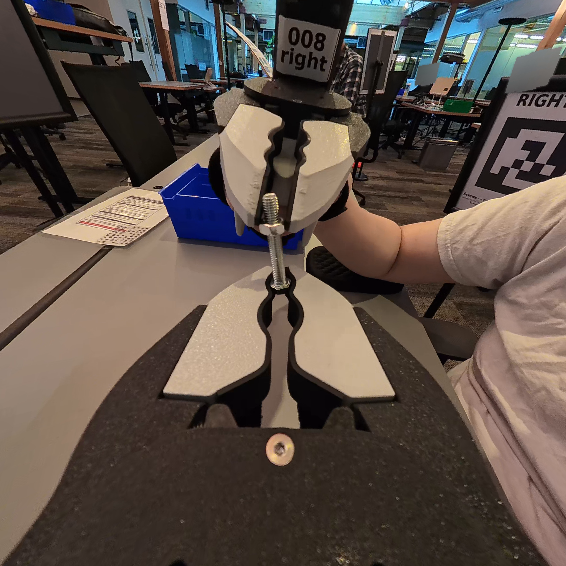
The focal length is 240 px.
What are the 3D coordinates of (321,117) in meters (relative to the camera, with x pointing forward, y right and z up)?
(0.145, 0.023, 0.101)

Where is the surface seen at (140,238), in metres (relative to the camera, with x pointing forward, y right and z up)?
(0.514, -0.309, 0.097)

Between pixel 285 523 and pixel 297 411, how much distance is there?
25.3 centimetres

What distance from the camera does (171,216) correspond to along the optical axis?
19.09 inches

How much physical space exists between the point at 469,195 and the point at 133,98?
1399 mm

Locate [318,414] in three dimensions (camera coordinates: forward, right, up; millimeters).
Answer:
(73, 11, -41)

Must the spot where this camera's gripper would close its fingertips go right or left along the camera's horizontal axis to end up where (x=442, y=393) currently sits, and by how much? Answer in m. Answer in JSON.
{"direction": "right", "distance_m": 0.045}

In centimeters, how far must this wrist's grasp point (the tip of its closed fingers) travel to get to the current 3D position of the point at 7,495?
30.7

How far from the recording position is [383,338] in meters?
0.082

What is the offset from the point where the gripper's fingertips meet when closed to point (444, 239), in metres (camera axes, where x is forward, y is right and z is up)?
(0.180, 0.221, 0.051)

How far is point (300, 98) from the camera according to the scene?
5.83 inches

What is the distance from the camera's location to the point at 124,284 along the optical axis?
15.91 inches

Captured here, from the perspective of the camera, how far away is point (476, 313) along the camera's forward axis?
55.76 inches

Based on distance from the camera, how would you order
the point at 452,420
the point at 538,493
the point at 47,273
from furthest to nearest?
the point at 47,273, the point at 538,493, the point at 452,420

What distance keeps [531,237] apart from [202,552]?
1.206 feet

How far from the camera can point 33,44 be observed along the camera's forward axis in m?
0.602

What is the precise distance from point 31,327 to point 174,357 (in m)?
0.408

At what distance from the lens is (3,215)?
1917mm

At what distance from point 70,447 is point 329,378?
11.96 inches

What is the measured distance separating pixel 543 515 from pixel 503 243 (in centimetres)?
27.0

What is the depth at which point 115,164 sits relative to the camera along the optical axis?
2.947m

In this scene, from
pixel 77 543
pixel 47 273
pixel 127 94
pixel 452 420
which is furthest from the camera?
pixel 127 94

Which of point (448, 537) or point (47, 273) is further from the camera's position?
point (47, 273)

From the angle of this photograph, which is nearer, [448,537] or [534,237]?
[448,537]

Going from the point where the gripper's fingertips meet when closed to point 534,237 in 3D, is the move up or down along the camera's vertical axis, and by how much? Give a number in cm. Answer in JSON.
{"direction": "up", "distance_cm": 4.1}

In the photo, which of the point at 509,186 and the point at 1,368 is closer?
the point at 1,368

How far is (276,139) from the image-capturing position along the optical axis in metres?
0.127
